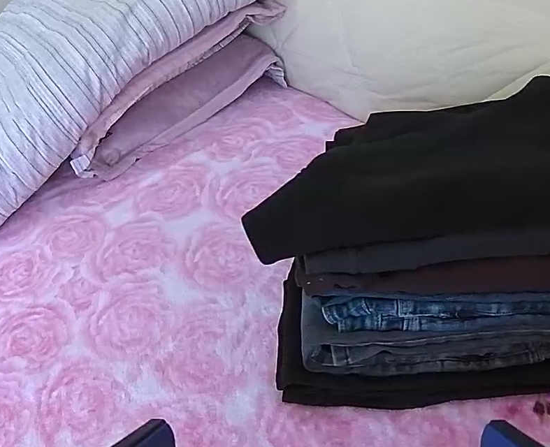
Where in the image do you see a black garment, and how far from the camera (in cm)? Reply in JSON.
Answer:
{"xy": [451, 184], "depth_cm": 42.1}

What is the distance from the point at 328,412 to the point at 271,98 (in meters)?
0.62

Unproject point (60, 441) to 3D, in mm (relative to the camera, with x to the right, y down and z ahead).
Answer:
(-232, 216, 480)

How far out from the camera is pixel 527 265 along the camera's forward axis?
17.02 inches

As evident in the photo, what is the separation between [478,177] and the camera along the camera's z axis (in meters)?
0.42

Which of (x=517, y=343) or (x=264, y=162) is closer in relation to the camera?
(x=517, y=343)

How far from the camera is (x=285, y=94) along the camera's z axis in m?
0.94

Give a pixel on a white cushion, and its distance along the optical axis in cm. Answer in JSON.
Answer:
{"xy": [548, 65], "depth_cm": 57.3}

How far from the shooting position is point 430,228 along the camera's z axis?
42.7 centimetres

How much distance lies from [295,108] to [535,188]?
0.54m

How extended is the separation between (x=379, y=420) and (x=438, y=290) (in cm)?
14.5

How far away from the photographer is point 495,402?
1.543 feet

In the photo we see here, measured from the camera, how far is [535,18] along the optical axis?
1.920ft

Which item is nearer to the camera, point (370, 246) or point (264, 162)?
point (370, 246)

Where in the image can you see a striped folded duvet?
(59, 65)

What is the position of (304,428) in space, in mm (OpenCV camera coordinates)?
(26, 198, 478)

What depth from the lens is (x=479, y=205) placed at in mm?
419

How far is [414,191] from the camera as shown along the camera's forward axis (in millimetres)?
424

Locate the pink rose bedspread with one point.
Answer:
(59, 344)

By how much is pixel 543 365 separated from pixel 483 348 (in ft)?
0.26

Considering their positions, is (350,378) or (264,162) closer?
(350,378)
